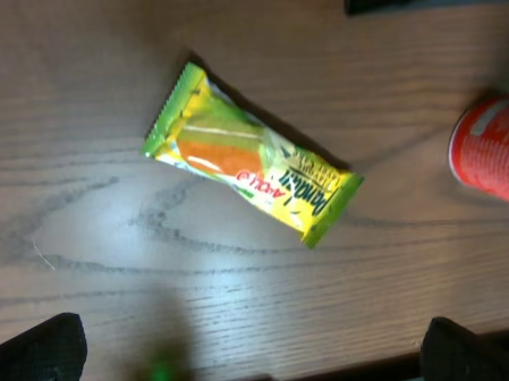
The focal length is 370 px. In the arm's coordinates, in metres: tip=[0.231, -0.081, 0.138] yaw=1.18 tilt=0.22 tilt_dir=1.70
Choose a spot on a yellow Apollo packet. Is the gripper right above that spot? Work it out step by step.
Yellow Apollo packet: at (209, 137)
Where the gripper would land: (204, 178)
Offset right in the image: about 0.002 m
Offset up in the image: about 0.029 m
Image right, in the arm's axes = (cos(yaw), sin(yaw)) = (cos(1.18), sin(1.18)) = (0.381, 0.925)
Image up, in the arm's axes = (-sin(yaw), cos(yaw)) = (-0.925, 0.381)
Move = offset right * image right + offset up * image up = 0.002 * (0.381, 0.925) + 0.029 * (-0.925, 0.381) = (-0.026, 0.013) m
New position = tip + move = (0.231, -0.081) + (-0.026, 0.013) = (0.205, -0.068) m
Distance to move = sqrt((-0.026)^2 + 0.013^2) = 0.029 m
Lined up (within 0.02 m)? 0.029 >= 0.02, so no
